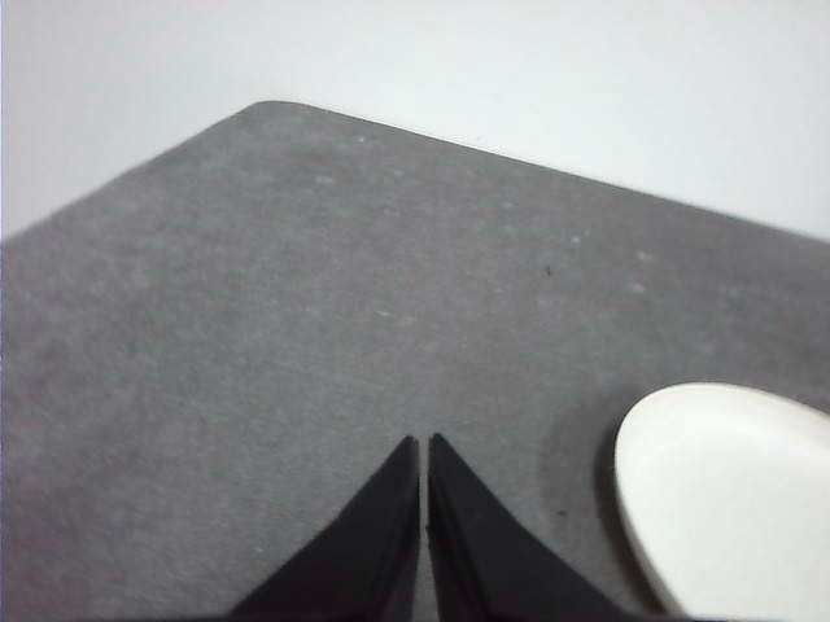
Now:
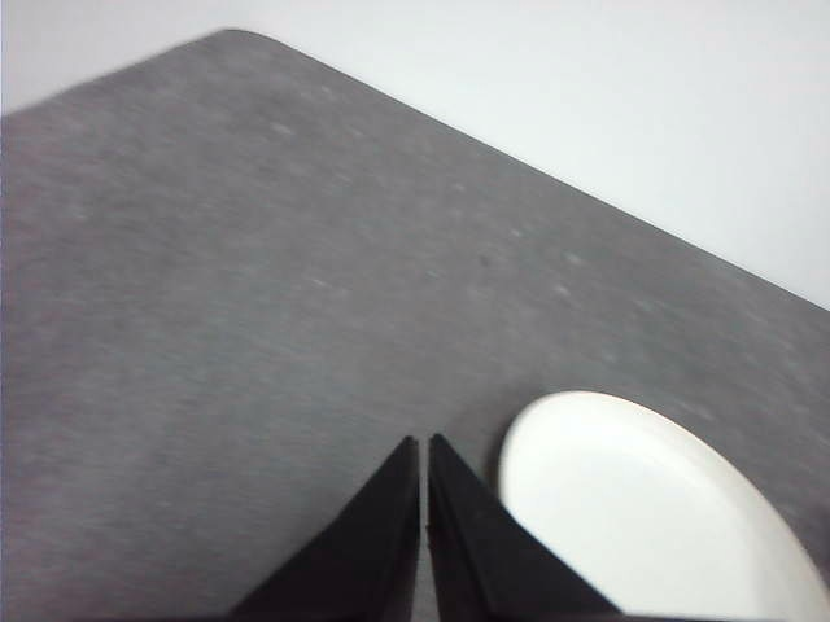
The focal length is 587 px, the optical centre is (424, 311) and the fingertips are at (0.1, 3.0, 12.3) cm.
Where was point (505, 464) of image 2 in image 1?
[618, 471]
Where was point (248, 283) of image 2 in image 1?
[313, 323]
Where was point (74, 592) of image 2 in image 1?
out of view
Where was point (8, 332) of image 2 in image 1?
[87, 397]
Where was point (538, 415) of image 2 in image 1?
[643, 414]
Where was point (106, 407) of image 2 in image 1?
[190, 458]
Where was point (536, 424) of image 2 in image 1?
[643, 424]
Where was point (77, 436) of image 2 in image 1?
[164, 489]
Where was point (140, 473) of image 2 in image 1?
[232, 520]
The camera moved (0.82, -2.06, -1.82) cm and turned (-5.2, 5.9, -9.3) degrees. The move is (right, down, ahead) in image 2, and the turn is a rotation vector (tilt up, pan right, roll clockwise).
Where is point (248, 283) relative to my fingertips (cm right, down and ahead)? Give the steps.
Same point in image 1: (313, 323)
Lens distortion: small
With the camera's turn undone = (313, 323) rotated by (5.2, -5.9, 9.3) degrees = (252, 246)
Parallax in y = 246 - 283 = -37 px
Pixels from centre = 246 - 311 = -65 px
Depth = (focal length × move down - pixels from centre × move ahead) / parallax = (587 × (-2.06) - (-65) × (-1.82)) / (-37) = (-1209.22 - 118.3) / (-37) = -1327.52 / (-37) = 35.9 cm
Right of the camera = (x - centre x) × depth / focal length = (248 - 424) × 35.9 / 587 = -10.8 cm
Down from the camera = (y - centre y) × depth / focal length = (283 - 311) × 35.9 / 587 = -1.7 cm
Offset = (right, down, depth) - fingertips = (-10.8, -1.7, 35.9) - (0.1, 3.0, 12.3) = (-10.9, -4.7, 23.6) cm
Between the fingers? no
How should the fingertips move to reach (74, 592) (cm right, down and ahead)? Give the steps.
Same point in image 1: out of view, so can't triangulate
Depth ≈ 20.3 cm
Right of the camera = (x - centre x) × depth / focal length = (74 - 424) × 20.3 / 587 = -12.1 cm
Down from the camera = (y - centre y) × depth / focal length = (592 - 311) × 20.3 / 587 = 9.7 cm
Offset = (right, down, depth) - fingertips = (-12.1, 9.7, 20.3) - (0.1, 3.0, 12.3) = (-12.2, 6.7, 8.0) cm
Between the fingers? no
